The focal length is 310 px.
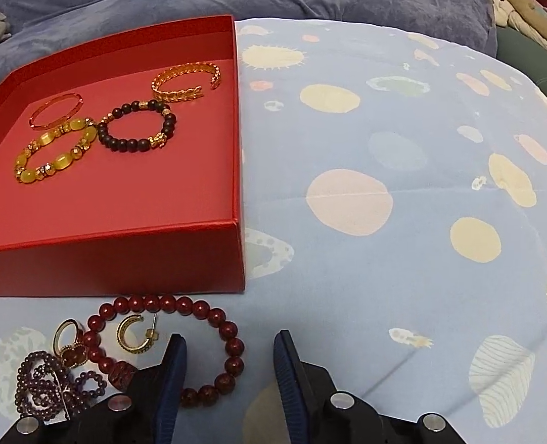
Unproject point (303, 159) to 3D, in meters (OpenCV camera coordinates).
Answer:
(0.018, -0.037, 0.186)

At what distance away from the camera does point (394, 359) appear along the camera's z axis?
0.382ft

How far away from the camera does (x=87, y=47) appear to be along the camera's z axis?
230mm

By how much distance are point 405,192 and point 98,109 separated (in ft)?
0.80

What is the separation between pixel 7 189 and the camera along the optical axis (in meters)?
0.17

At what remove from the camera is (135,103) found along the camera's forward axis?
21.7 cm

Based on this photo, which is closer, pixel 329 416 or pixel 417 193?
pixel 329 416

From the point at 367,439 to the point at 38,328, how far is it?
0.15 meters

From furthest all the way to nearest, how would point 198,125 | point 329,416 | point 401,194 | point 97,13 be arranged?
point 97,13, point 198,125, point 401,194, point 329,416

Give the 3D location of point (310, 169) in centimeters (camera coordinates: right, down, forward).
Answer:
(2.2, -3.1, 18.1)

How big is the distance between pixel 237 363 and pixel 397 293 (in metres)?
0.08

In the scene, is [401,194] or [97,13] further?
[97,13]

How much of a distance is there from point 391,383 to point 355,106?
192 mm

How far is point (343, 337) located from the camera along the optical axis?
123 mm

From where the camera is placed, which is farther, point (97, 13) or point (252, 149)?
point (97, 13)

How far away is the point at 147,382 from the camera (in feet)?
0.26

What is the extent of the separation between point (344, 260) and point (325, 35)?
30.8 cm

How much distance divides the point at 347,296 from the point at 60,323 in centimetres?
13.7

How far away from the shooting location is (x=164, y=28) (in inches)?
9.25

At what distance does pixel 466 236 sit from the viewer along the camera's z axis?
157 mm

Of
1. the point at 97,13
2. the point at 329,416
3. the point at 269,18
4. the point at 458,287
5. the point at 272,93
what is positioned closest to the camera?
the point at 329,416

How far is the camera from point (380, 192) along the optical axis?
17.2 cm

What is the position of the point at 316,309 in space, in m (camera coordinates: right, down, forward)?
(0.019, 0.037, 0.130)
